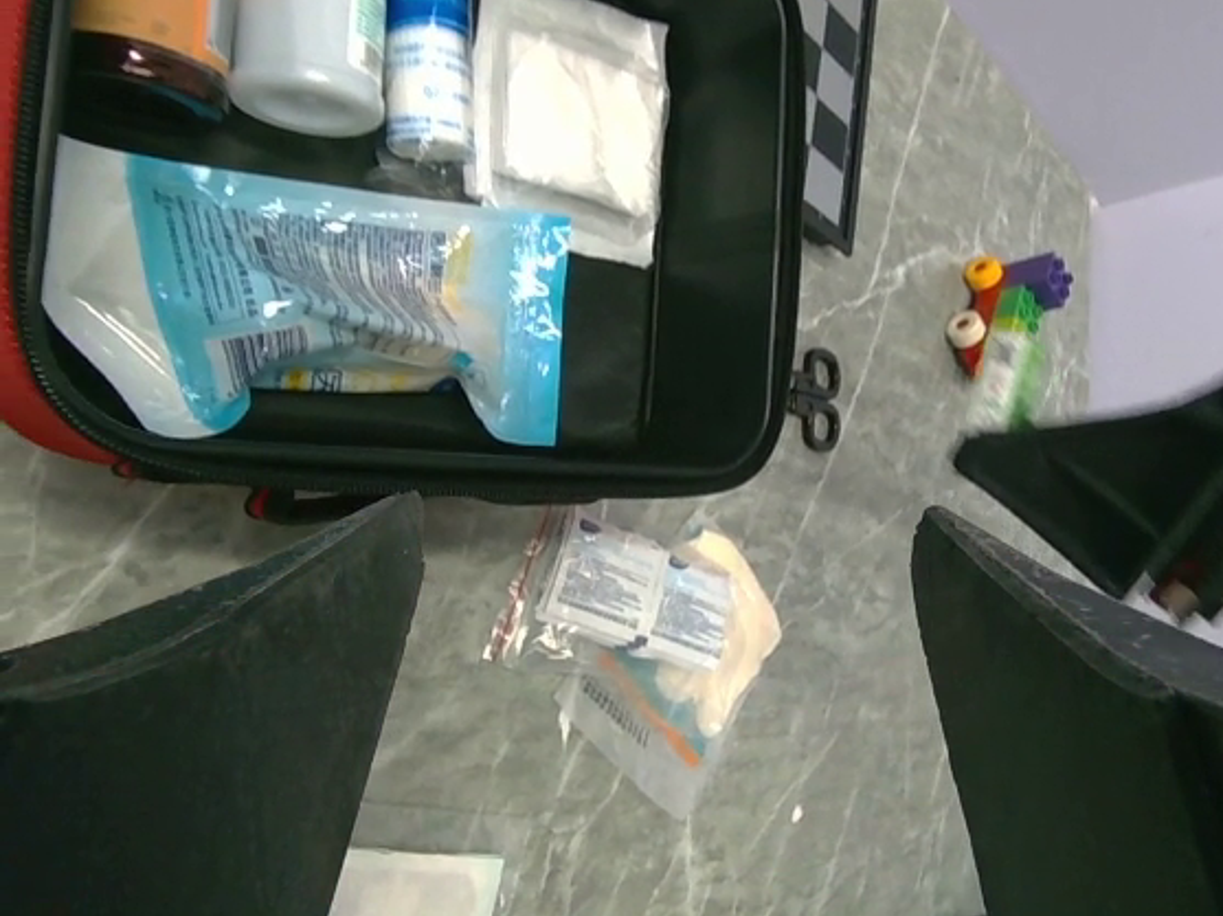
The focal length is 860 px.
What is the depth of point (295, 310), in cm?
25.8
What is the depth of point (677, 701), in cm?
40.9
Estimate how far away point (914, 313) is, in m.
0.63
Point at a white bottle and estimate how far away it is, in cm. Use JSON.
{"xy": [310, 36], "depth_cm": 25.5}
